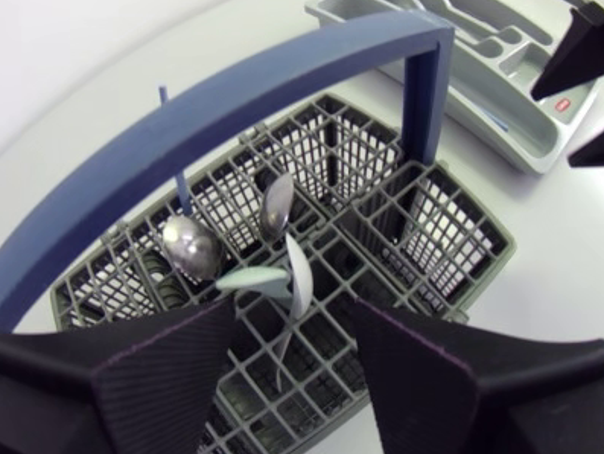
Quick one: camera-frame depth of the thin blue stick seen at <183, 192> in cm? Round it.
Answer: 18cm
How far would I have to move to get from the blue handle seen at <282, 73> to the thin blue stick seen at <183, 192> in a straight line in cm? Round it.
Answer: 12cm
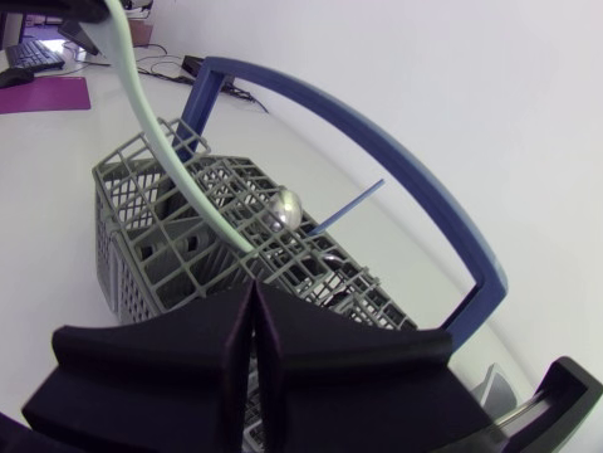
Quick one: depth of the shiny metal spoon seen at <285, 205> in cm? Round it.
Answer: 18cm
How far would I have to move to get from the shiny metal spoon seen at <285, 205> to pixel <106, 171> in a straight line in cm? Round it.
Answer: 13cm
